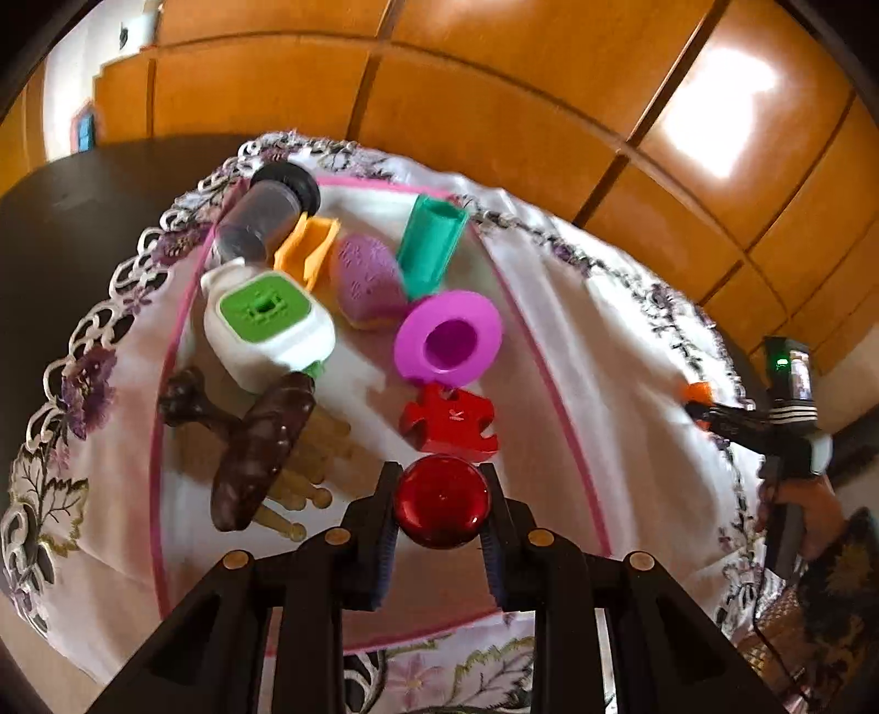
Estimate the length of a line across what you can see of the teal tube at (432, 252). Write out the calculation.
Real size ≈ 3.3 cm
Opposite edges: (401, 241), (450, 259)
Size in the image = √((450 - 401)² + (259 - 241)²) = 52 px
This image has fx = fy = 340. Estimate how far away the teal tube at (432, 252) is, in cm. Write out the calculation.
Depth = focal length × real size / size in the image = 340 × 3.3 / 52 = 21.6 cm
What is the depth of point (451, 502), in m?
0.088
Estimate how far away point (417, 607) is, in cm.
11.9
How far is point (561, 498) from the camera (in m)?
0.162
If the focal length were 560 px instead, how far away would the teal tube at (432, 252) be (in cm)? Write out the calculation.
Depth = focal length × real size / size in the image = 560 × 3.3 / 52 = 35.5 cm
